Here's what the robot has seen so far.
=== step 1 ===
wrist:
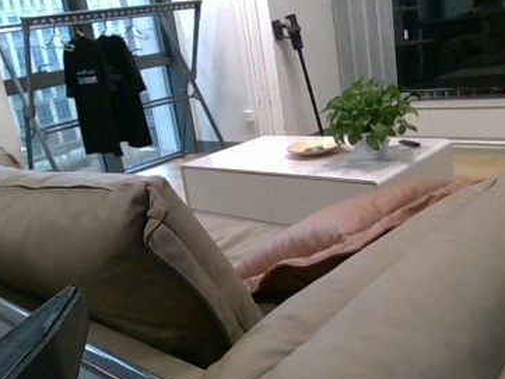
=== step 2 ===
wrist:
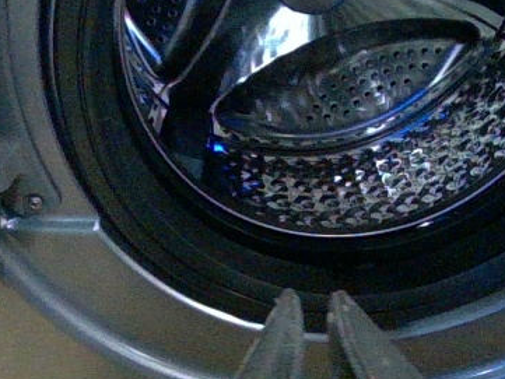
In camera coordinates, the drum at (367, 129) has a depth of 769 millimeters.
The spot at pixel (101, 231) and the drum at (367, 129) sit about 499 millimeters from each other.
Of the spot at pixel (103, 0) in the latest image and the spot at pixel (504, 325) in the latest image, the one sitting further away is the spot at pixel (504, 325) in the latest image.
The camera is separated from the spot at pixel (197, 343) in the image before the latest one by 694 millimeters.
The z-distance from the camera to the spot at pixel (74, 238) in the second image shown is 352 millimeters.
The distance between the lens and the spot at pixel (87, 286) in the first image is 670 millimeters.
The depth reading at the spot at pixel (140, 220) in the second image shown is 353 millimeters.
